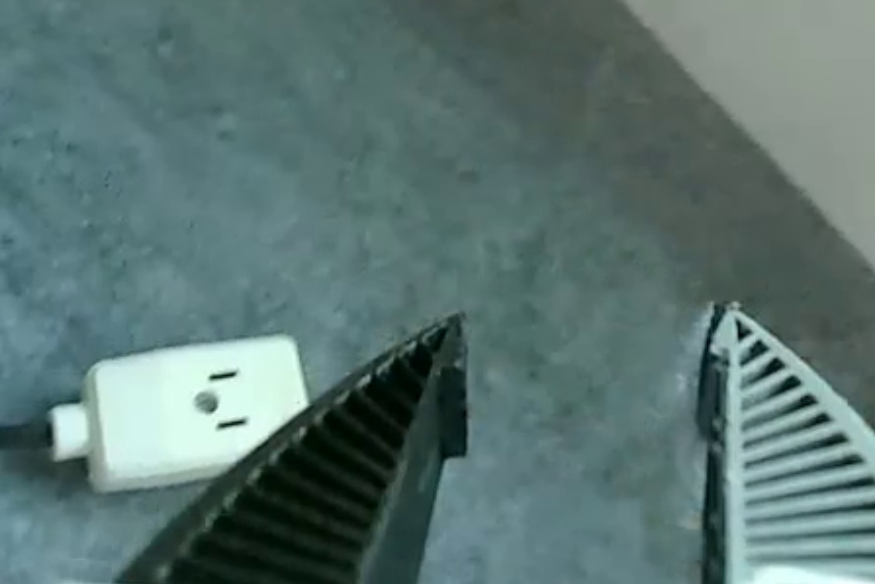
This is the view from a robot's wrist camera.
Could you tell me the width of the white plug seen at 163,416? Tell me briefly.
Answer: Roughly 3.1 cm.
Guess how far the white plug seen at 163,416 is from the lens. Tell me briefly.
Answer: 20.6 cm, roughly.
